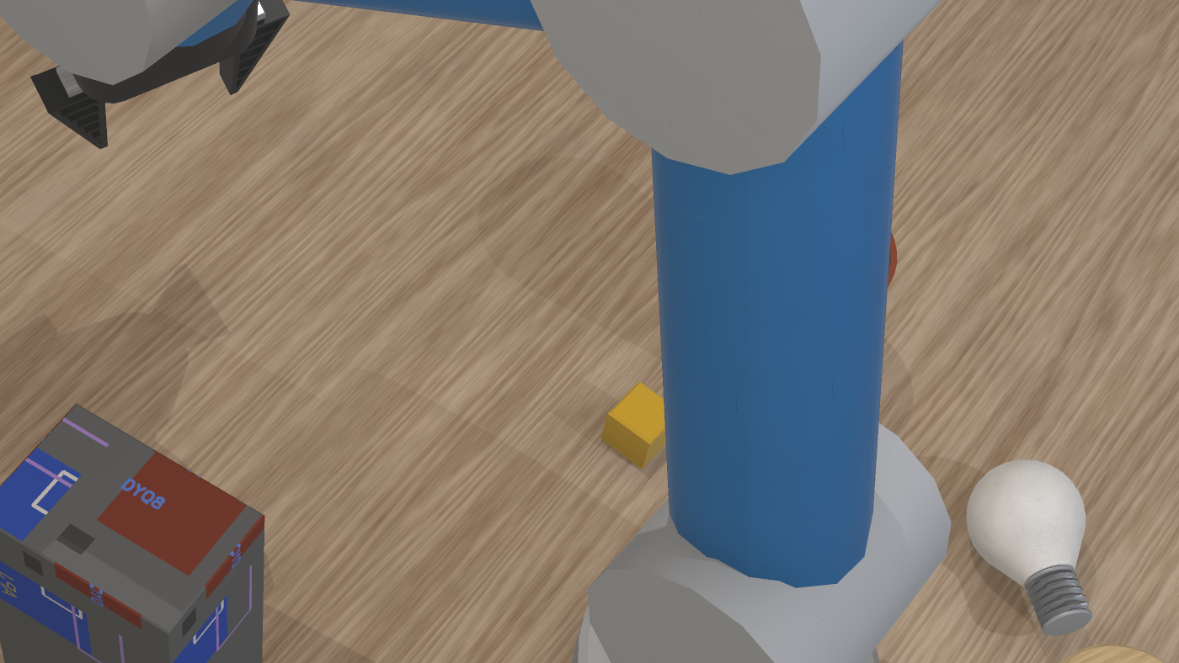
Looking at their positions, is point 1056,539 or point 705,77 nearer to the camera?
point 705,77

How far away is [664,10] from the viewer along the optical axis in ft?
2.002

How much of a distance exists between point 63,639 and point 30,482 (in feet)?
0.247

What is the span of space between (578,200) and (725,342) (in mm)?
426

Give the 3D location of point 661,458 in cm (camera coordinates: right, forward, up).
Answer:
(3.7, 105.4, -6.5)

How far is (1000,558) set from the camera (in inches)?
39.82

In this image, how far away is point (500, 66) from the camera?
1194 mm

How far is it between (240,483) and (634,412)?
19.8 centimetres

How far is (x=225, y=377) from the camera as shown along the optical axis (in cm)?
104.6

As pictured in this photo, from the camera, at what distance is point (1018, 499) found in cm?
100.3

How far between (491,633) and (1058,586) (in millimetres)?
274

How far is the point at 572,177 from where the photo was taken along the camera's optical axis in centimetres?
115.3

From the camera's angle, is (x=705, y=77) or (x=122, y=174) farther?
(x=122, y=174)

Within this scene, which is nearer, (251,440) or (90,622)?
(90,622)

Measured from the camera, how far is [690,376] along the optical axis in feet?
2.483

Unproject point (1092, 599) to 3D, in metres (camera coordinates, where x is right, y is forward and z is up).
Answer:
(0.254, 1.041, -0.135)

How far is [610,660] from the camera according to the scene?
2.940 ft
